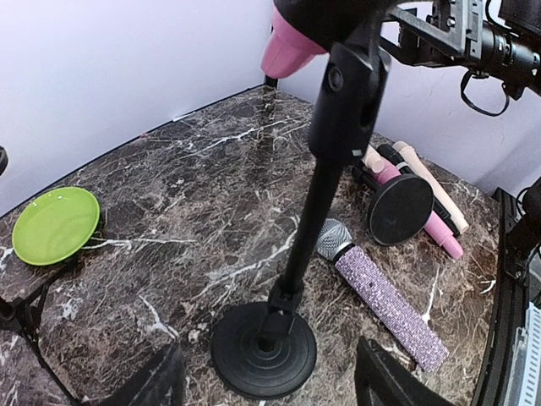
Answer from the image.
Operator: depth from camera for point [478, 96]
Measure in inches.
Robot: 20.0 in
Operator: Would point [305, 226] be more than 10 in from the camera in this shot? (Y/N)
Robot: N
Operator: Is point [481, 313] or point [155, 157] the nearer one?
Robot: point [481, 313]
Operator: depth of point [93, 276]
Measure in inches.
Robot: 12.5 in
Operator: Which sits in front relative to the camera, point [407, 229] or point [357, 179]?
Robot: point [407, 229]
